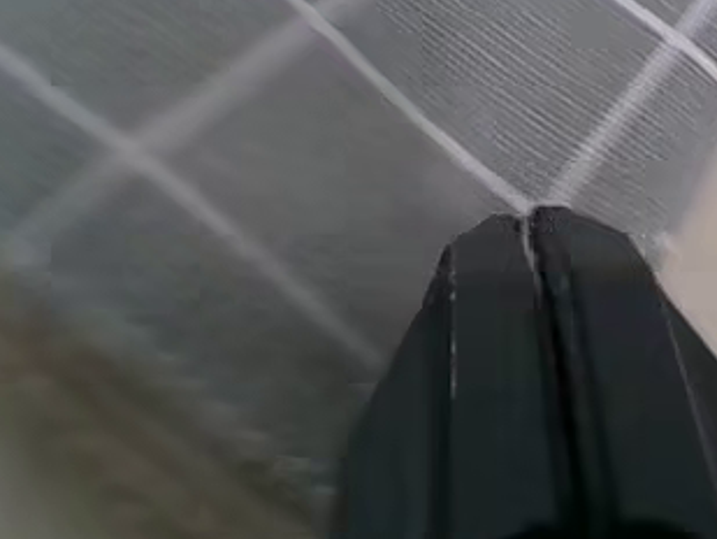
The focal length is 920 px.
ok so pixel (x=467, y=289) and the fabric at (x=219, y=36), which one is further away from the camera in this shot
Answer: fabric at (x=219, y=36)
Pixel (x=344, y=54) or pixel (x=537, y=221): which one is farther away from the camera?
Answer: pixel (x=344, y=54)
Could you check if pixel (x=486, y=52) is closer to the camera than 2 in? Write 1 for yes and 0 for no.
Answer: 0
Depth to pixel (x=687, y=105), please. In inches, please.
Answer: 4.6
